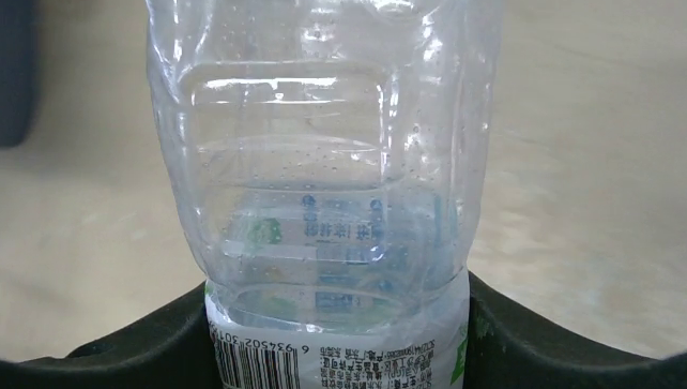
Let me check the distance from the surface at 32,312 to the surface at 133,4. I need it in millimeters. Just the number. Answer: 349
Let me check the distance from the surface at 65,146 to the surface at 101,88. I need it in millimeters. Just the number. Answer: 78
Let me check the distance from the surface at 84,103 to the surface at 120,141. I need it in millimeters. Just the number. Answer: 64
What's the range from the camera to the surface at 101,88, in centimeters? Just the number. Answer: 43.0
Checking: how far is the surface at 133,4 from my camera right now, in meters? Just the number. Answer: 0.405
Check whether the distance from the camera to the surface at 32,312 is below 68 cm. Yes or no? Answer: yes
